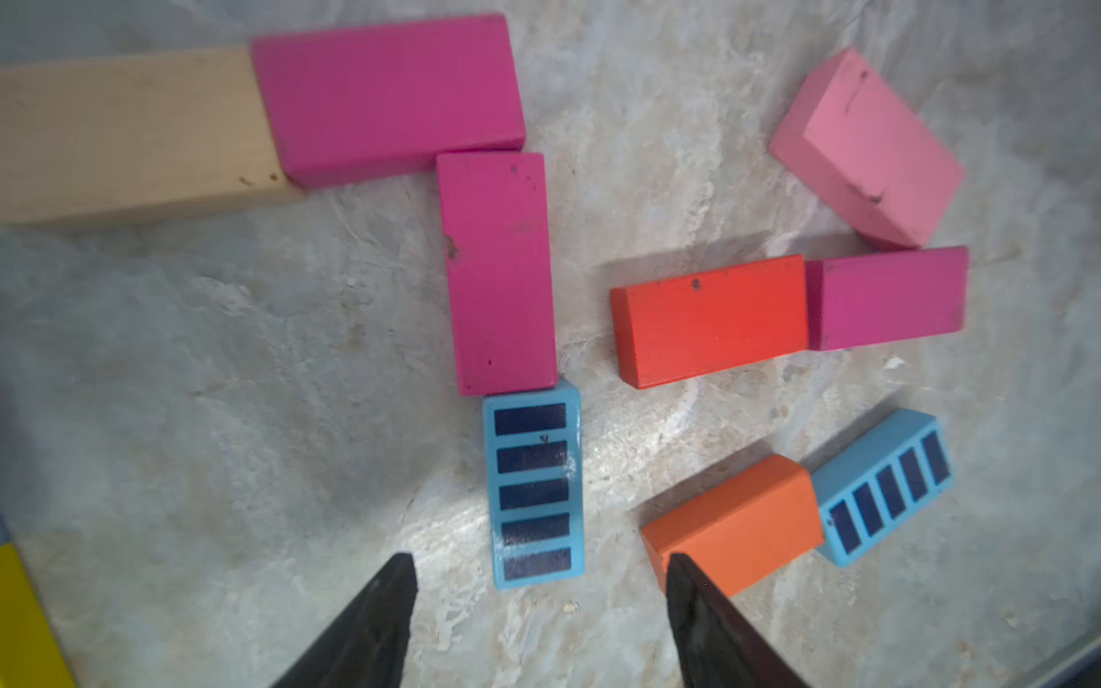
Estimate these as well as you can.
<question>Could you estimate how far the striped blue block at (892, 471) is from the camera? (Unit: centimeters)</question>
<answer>14.3 centimeters</answer>
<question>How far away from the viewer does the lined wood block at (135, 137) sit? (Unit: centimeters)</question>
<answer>8.8 centimeters</answer>
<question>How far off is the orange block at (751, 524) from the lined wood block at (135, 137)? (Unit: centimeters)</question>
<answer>19.9 centimeters</answer>
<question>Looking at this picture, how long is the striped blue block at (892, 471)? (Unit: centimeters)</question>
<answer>5.7 centimeters</answer>
